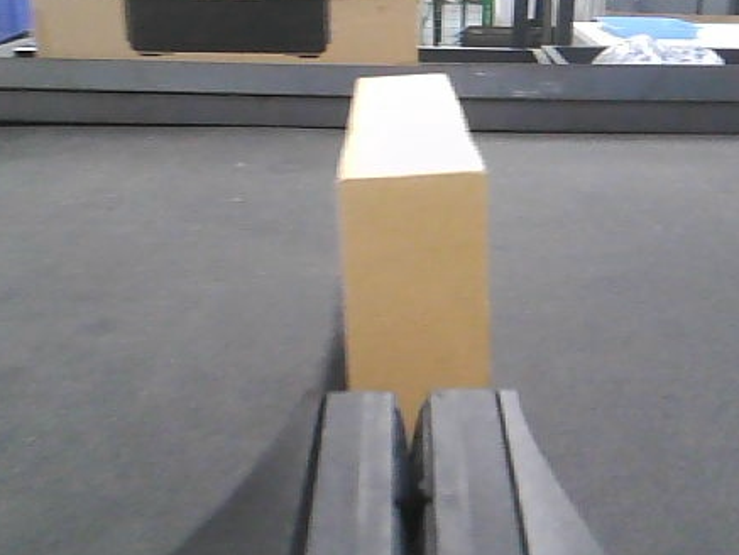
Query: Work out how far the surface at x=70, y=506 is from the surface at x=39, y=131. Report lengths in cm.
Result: Around 76.7 cm.
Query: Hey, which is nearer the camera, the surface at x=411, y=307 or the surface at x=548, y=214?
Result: The surface at x=411, y=307.
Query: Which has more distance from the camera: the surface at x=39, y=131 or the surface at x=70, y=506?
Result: The surface at x=39, y=131.
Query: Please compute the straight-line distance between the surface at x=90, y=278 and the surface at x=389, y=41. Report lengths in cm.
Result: Around 51.1 cm.
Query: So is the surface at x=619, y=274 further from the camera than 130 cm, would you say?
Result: No.
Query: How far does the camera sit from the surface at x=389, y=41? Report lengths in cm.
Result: Around 95.9 cm.
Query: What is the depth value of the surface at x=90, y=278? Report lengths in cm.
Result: Around 58.9 cm.
